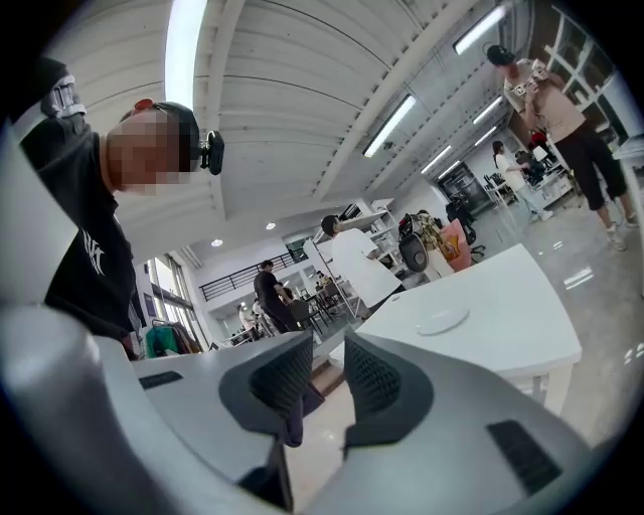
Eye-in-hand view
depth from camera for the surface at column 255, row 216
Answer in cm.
I'd say 266.3 cm.
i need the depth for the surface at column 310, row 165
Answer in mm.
It's about 2529 mm away.
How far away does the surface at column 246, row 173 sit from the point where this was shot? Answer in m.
That's 1.963 m.
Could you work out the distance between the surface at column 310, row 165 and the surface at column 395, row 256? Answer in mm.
Somewhere around 3102 mm.
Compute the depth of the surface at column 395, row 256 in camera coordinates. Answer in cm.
It's about 392.4 cm away.
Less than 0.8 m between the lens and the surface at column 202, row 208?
No.
